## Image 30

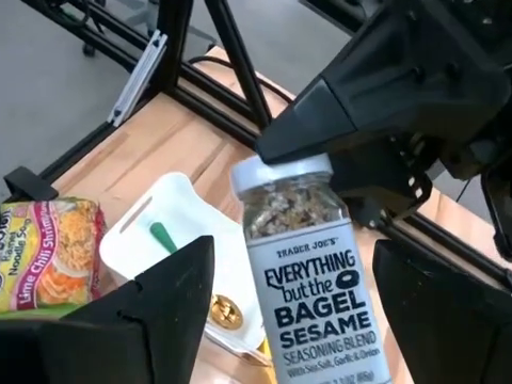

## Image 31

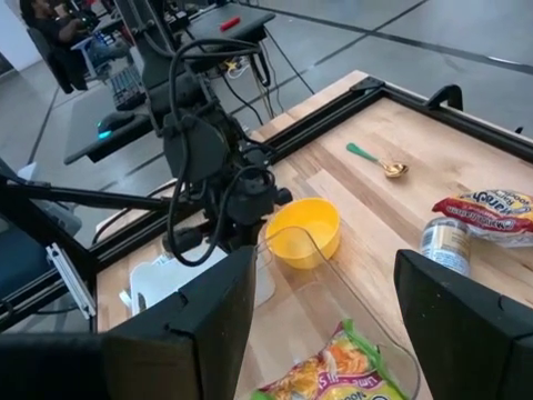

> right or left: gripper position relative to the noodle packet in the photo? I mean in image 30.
Right
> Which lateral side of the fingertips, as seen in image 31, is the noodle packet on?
Right
